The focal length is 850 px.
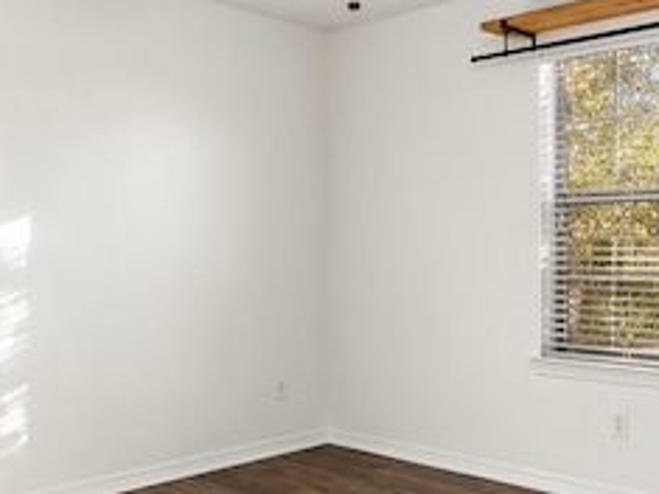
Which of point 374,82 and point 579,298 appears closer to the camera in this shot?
point 579,298

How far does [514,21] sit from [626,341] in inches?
65.6

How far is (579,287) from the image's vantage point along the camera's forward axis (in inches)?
169

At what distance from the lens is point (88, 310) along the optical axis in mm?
4377

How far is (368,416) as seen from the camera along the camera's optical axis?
5.28 metres

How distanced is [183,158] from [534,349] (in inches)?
85.3

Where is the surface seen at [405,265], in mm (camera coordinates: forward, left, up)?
(5058, -458, -107)

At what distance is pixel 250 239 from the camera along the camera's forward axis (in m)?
5.12

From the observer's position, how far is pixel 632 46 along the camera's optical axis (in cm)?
402

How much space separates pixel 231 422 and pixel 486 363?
1520mm

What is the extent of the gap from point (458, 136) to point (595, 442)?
5.89 feet

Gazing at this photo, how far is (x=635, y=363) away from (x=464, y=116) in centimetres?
163

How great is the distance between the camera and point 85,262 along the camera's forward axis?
4.37m

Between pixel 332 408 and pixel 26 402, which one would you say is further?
pixel 332 408

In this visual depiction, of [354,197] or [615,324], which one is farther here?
[354,197]

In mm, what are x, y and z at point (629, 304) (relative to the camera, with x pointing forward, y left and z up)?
(4088, -1464, -279)

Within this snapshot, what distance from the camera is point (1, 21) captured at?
4055 mm

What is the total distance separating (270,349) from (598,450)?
203cm

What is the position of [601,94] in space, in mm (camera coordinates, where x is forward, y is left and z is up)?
(4194, -1362, 763)

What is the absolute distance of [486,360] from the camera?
15.2 feet

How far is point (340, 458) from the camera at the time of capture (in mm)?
5084
